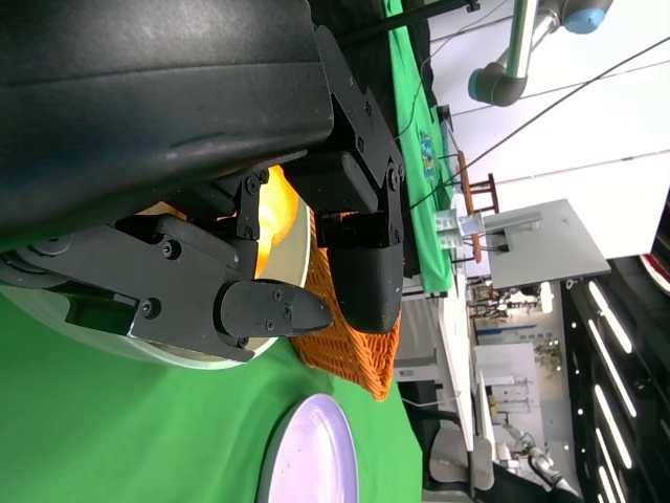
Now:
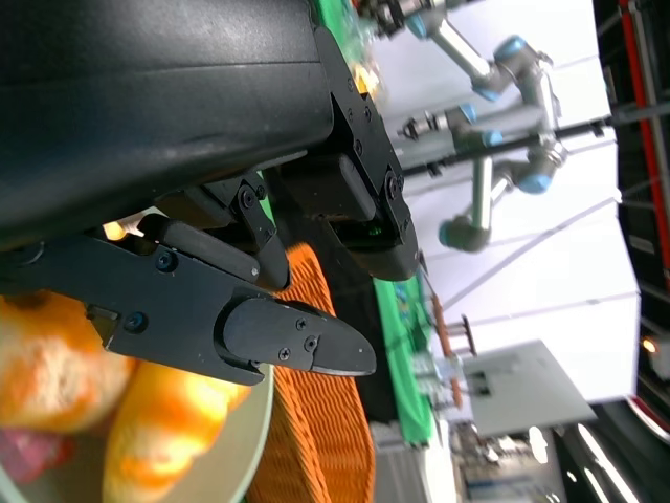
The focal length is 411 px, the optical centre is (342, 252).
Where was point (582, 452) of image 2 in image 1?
[587, 302]
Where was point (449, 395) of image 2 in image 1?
[469, 251]
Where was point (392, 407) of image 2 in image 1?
[415, 261]
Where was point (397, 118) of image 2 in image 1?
out of view
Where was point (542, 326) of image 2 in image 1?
[572, 184]
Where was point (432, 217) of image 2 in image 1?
[463, 66]
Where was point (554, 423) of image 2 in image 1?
[566, 278]
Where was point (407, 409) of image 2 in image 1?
[429, 263]
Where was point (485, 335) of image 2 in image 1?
[509, 194]
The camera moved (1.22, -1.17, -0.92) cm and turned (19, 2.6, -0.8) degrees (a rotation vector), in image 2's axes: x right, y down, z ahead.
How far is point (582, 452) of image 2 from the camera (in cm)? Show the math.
Match in image 1: (587, 302)
Lens distortion: small
With the camera's turn undone = (587, 302) rotated by (-19, -2.6, 0.8) degrees = (584, 452)
Shift in x = 584 - 582 = 2 px, too small to triangulate
Depth by eye ≈ 467.0 cm
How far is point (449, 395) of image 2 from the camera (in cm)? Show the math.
Match in image 1: (469, 251)
Lens distortion: small
With the camera's turn undone = (469, 251) rotated by (-19, -2.6, 0.8) degrees = (454, 393)
Shift in x = 454 - 449 = 5 px, too small to triangulate
Depth by eye ≈ 114.7 cm
